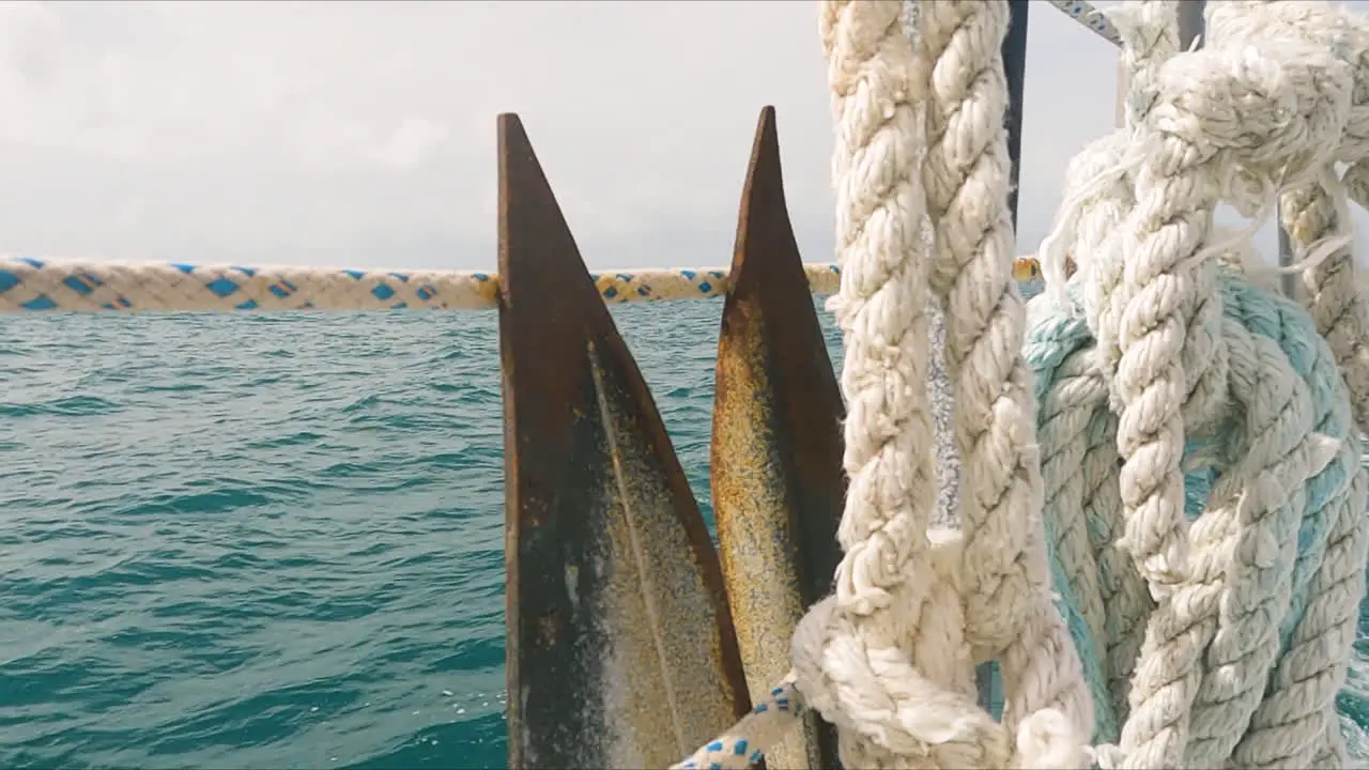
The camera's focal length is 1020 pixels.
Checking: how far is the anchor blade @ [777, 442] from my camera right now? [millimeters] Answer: ~485 mm
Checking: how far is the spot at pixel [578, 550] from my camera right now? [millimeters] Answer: ~411 mm
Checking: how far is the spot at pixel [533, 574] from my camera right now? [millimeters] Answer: ~400 mm
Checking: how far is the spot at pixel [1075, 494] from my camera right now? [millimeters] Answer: ~460 mm
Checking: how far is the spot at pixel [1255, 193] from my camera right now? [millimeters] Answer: ~428 mm
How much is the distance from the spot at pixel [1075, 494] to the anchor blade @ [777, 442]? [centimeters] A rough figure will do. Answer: ~14 cm
